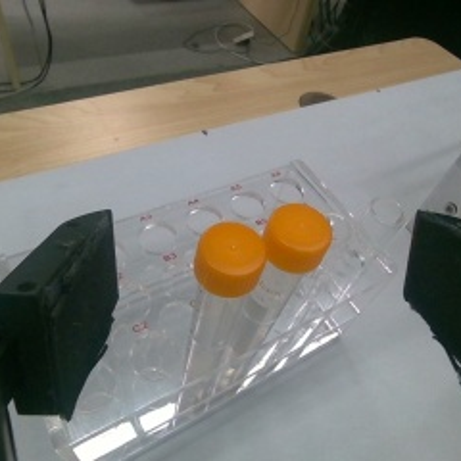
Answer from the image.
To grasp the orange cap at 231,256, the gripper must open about 1.9 centimetres.
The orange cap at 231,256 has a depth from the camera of 12.0 centimetres.
